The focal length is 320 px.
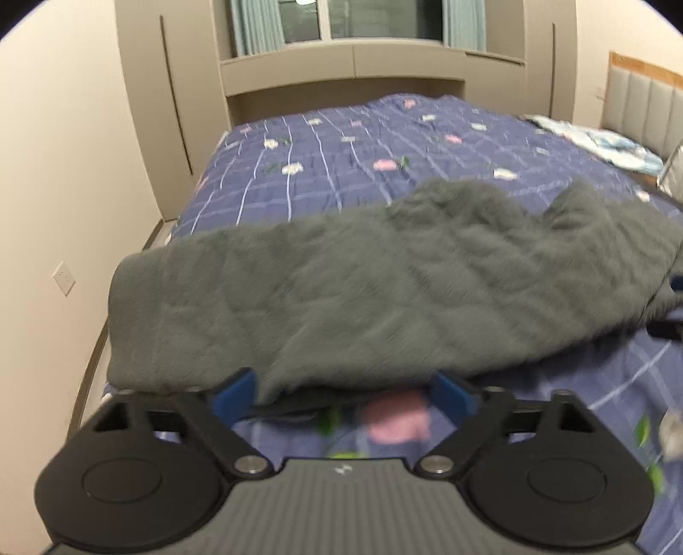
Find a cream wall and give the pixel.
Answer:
[64,170]

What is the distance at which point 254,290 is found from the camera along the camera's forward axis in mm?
223

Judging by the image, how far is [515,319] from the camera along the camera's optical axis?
0.200 meters

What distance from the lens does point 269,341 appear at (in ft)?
0.677

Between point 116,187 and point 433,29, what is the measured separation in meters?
2.507

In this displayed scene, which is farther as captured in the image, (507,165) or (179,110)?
(179,110)

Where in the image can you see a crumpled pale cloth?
(598, 141)

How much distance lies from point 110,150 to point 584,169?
1.802 m

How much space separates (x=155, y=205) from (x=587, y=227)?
6.540ft

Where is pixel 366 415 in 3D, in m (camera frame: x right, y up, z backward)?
(0.013, -0.076, -0.190)

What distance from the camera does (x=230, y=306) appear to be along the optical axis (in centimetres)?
21.7

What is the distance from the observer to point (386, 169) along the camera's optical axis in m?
0.515

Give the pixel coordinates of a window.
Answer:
(363, 25)

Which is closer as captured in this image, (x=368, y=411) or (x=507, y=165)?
(x=368, y=411)

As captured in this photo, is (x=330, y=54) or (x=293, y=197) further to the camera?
(x=330, y=54)

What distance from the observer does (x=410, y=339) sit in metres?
0.196

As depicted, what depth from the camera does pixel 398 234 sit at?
279 mm

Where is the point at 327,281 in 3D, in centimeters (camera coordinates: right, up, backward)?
(-1.2, 1.0, -22.6)

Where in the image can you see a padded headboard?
(640, 102)

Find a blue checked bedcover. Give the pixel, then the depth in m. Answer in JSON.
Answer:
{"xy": [341, 149], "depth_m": 0.634}

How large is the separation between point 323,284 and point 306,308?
2.2 centimetres

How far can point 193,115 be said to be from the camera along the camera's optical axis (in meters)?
1.363
